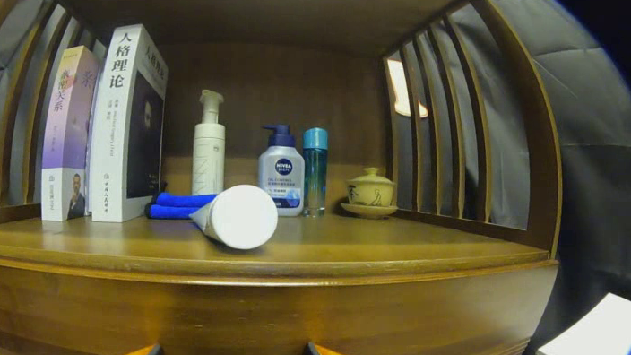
distance from camera to the tall white pump bottle at pixel (208, 144): 0.37 m.
distance between the white tube at pixel (238, 216) and the cabinet at pixel (105, 322): 0.10 m.
the white tube at pixel (238, 216)/the small lidded cup at pixel (371, 191) farther from lens: The small lidded cup.
the cabinet at pixel (105, 322) z-depth: 0.10 m.
